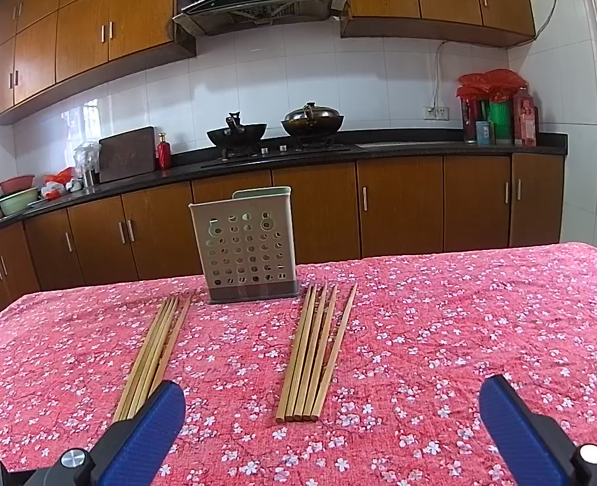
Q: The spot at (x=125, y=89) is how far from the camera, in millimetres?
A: 2005 millimetres
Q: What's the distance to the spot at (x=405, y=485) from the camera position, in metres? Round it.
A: 0.18 metres
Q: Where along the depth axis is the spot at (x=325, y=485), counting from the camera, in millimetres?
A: 194 millimetres
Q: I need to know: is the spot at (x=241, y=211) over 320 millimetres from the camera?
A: yes
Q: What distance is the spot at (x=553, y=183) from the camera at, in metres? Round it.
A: 1.54 metres
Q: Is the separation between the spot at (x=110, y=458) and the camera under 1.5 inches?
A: no
